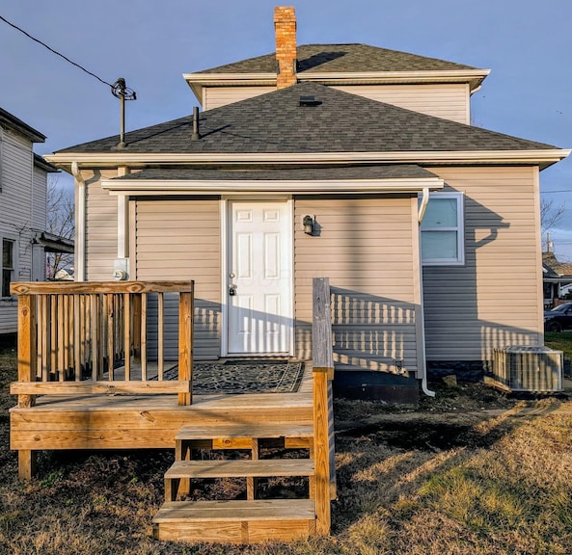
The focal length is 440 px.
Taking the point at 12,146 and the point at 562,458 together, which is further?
the point at 12,146

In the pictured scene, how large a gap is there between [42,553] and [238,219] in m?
4.13

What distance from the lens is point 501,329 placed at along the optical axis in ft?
22.3

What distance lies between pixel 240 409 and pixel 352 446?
1.26 meters

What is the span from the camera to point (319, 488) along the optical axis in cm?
255

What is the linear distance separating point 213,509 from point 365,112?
7034mm

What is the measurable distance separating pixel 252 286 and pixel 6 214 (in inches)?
385

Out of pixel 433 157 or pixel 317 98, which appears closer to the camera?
pixel 433 157

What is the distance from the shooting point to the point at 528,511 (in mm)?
2784

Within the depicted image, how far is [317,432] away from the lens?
2641mm

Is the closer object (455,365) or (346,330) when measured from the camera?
(346,330)

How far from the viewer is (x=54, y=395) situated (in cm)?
380

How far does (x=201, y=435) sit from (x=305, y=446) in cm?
78

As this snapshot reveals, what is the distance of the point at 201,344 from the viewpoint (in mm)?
5563

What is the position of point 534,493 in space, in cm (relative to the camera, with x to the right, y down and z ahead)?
(172, 150, 302)

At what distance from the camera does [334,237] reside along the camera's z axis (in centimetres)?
565

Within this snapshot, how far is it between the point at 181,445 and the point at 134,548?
72cm

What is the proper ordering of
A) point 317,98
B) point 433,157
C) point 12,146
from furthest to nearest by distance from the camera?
1. point 12,146
2. point 317,98
3. point 433,157

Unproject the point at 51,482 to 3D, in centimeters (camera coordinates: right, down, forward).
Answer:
(-175, 153, 325)

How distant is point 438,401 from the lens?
578cm

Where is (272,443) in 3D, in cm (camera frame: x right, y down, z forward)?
(-11, 130, 341)

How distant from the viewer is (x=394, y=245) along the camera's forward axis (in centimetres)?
563

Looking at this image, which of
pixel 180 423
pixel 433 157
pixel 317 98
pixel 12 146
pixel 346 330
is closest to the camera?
pixel 180 423
